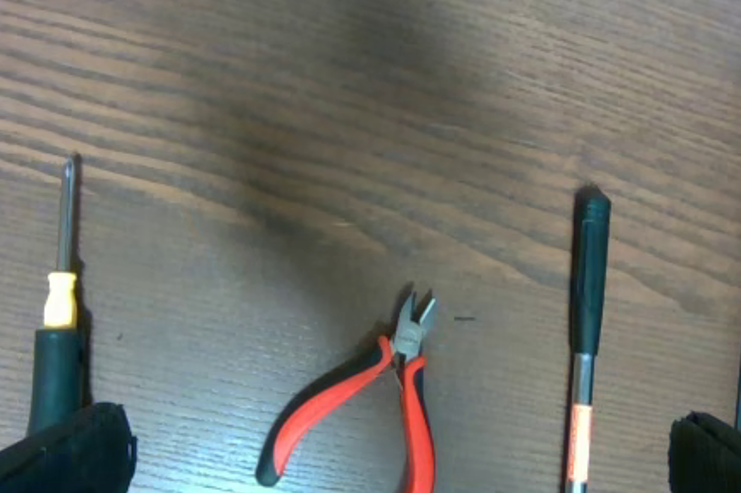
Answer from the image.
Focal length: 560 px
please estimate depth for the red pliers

Approximately 25.1 centimeters

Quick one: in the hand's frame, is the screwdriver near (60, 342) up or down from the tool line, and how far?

Down: 6.3 centimeters

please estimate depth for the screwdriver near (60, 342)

Approximately 22.5 centimeters

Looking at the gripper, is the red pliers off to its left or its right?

Left

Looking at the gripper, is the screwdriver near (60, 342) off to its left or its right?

Left

